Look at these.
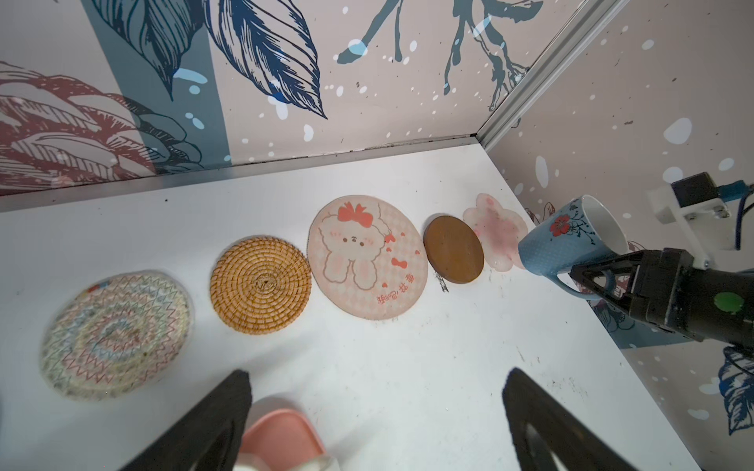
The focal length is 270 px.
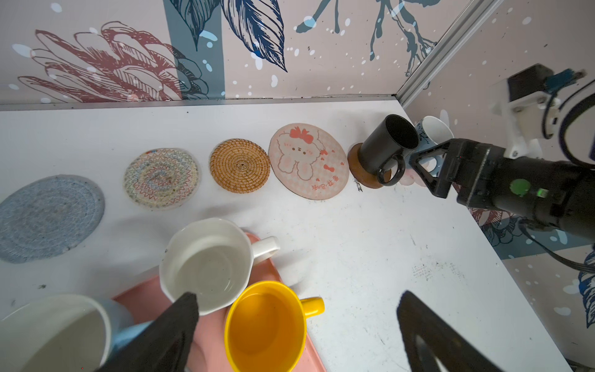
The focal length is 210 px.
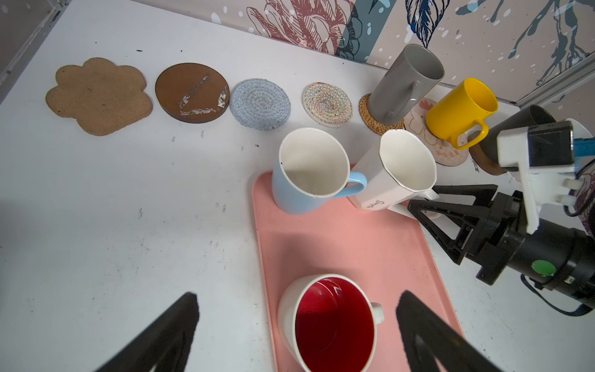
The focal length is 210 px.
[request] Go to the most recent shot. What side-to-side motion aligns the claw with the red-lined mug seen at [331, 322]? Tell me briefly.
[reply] I'd say 0.046 metres to the right.
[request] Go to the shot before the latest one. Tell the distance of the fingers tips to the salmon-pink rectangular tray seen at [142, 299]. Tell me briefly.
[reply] 0.269 metres in a straight line.
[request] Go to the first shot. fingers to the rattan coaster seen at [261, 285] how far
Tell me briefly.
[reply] Around 0.247 metres, I'd say.
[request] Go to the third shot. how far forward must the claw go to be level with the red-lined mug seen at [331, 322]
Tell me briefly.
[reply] About 0.099 metres along the axis.
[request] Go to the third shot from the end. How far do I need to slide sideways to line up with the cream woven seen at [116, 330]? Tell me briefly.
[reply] Best guess: 0.233 metres to the left.
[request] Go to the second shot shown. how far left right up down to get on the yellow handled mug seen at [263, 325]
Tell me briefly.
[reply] The move is 0.042 metres to the left and 0.202 metres down.
